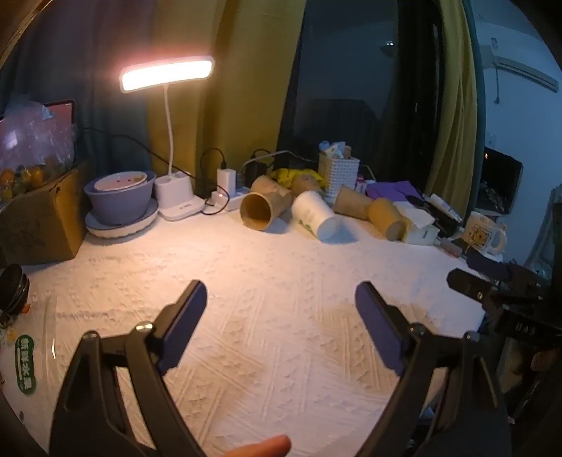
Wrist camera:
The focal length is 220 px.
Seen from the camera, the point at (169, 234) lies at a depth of 36.3 centimeters.
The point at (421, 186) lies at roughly 100.0 centimeters from the camera.
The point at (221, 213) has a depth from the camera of 46.4 centimeters.
